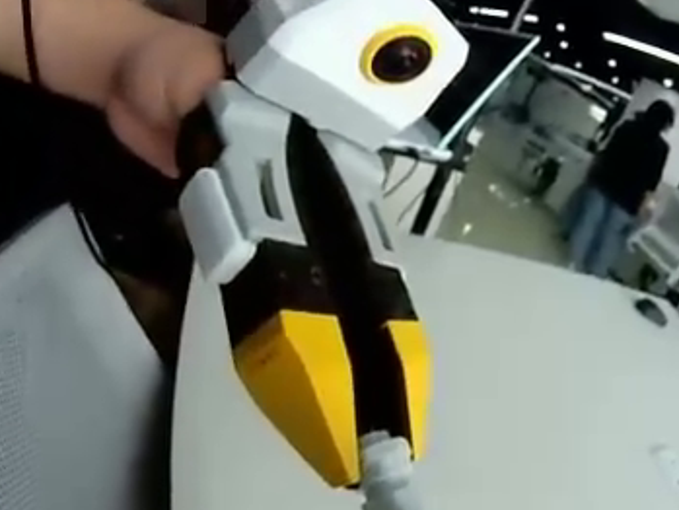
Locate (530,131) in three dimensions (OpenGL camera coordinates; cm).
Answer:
(216.6, 158.1, -440.5)

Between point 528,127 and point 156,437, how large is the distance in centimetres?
516.8

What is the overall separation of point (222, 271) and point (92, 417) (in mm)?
228

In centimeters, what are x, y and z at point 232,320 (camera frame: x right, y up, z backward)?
(-3.0, -1.7, -11.2)

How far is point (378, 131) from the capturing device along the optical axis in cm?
16.7

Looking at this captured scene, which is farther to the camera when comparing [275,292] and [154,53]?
[154,53]

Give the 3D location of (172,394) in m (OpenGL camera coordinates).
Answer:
(-0.161, -0.121, -0.350)

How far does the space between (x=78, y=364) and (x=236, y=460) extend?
5.70 inches

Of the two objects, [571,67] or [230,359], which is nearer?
[230,359]

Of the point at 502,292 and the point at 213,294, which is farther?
the point at 502,292

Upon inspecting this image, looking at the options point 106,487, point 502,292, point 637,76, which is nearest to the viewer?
point 106,487

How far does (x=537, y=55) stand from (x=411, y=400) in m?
5.80

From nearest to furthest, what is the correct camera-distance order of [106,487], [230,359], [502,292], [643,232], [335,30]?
1. [335,30]
2. [106,487]
3. [230,359]
4. [502,292]
5. [643,232]

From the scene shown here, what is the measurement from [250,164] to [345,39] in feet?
0.18

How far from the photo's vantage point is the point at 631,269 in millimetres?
2456

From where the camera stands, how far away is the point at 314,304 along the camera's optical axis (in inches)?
4.33

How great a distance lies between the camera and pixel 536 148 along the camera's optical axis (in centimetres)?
417.4

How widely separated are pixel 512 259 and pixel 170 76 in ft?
2.39

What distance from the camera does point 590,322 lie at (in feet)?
2.11

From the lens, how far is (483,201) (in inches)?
133.72

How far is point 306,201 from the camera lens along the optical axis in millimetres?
153

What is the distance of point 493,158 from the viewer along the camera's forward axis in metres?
4.37

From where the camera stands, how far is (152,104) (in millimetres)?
154
